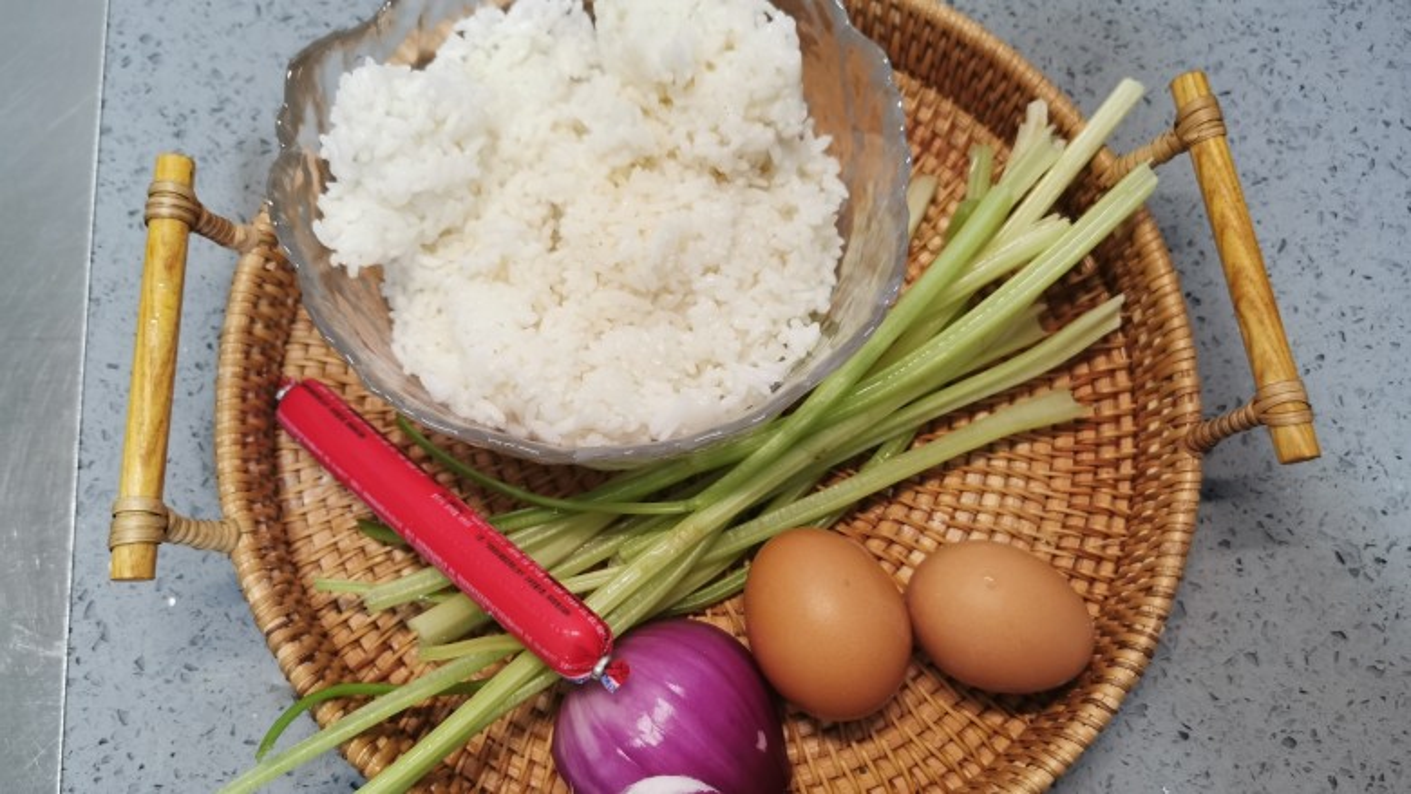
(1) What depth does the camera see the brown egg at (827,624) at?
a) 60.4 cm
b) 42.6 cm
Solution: b
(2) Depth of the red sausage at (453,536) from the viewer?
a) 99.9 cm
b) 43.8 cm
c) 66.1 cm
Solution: b
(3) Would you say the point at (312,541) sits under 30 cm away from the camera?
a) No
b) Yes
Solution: a
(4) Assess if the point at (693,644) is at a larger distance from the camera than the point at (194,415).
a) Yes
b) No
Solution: b
